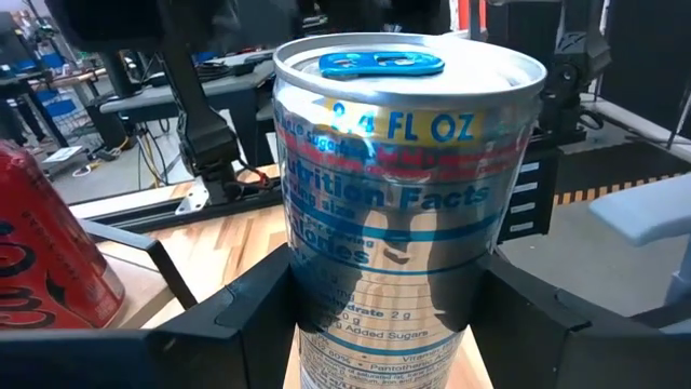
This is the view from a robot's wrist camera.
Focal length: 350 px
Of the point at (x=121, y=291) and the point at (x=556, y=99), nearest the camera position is the point at (x=121, y=291).
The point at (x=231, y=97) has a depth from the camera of 86 centimetres.
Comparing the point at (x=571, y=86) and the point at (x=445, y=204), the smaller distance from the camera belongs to the point at (x=445, y=204).
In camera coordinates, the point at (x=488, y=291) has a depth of 8 centimetres.
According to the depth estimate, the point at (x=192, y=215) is 60 centimetres from the camera.
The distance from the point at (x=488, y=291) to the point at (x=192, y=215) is 59 centimetres.
